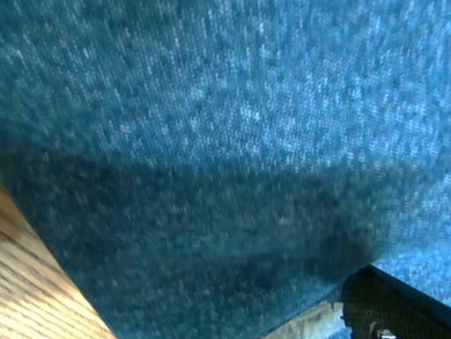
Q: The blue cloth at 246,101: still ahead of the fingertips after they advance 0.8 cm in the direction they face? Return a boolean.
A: True
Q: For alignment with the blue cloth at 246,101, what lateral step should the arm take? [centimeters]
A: Right 2.0 cm
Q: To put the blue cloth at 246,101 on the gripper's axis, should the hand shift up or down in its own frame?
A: Up
